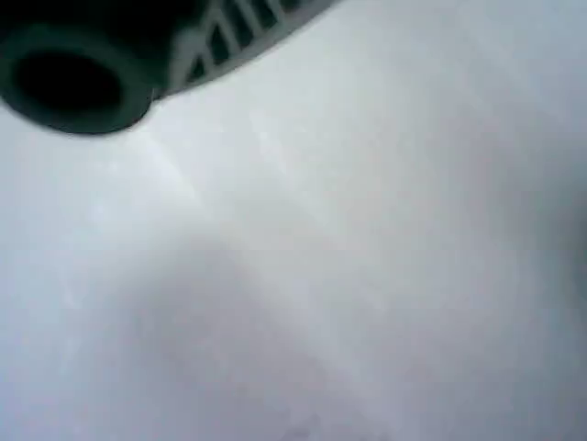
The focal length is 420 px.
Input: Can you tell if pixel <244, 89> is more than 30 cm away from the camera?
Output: no
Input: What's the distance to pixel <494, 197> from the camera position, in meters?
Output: 0.174 m
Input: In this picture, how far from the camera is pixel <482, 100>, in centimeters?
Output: 15.4 cm
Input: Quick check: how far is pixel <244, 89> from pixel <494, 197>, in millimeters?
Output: 111 mm
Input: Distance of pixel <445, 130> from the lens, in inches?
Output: 6.3 in
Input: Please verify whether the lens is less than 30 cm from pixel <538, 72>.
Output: yes
